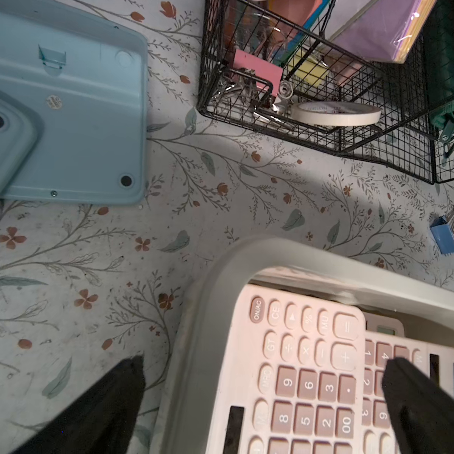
Work out whether, in its camera frame, the gripper shifts up or down to point straight at the black basket at x=290, y=133. up
How much does the wrist need to advance for the fingertips to be even with the black basket at x=290, y=133, in cm? Just the number. 24.7
How should I move, left or right, to get my gripper in line with the black basket at x=290, y=133? right
